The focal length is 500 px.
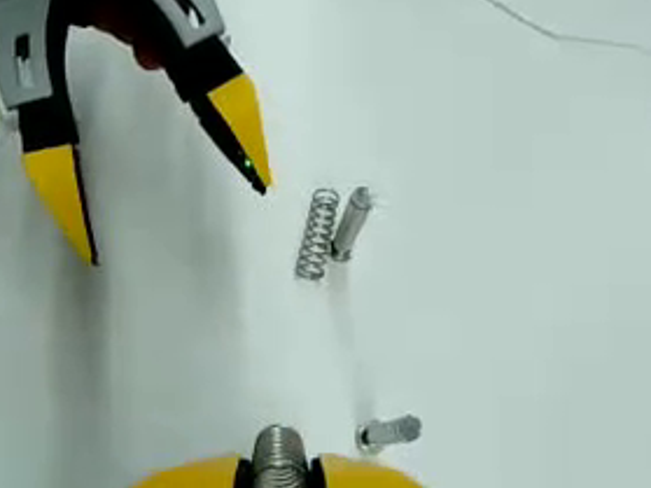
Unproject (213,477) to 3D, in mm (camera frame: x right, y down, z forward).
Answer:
(-22, 49, 92)

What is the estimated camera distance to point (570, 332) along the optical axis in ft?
0.921

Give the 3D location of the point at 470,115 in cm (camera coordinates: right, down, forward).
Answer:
(10.8, -9.4, 34.6)

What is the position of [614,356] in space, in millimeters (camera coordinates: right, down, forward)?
(192, 74, 279)

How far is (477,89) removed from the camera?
1.181 feet

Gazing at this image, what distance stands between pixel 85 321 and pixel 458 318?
0.674 feet

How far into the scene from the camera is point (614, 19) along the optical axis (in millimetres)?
473

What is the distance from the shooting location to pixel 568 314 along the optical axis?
0.286 metres

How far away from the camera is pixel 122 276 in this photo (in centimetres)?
25.0

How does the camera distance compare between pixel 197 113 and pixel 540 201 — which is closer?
pixel 197 113

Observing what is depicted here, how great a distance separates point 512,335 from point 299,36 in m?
0.262

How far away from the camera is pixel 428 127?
332 millimetres

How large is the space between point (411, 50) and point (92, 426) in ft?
1.127

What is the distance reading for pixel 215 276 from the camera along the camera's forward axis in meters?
0.260

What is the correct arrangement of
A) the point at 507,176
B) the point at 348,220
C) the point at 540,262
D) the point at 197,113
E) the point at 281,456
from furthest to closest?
the point at 507,176 > the point at 540,262 > the point at 348,220 > the point at 197,113 > the point at 281,456

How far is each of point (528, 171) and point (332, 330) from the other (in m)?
0.187

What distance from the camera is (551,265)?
300mm

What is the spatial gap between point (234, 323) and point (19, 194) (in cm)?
15.7

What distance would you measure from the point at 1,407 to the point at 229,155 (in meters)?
0.178

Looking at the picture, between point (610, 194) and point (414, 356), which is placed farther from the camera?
point (610, 194)

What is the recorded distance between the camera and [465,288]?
28.2 centimetres

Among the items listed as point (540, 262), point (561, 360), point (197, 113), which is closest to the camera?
point (197, 113)
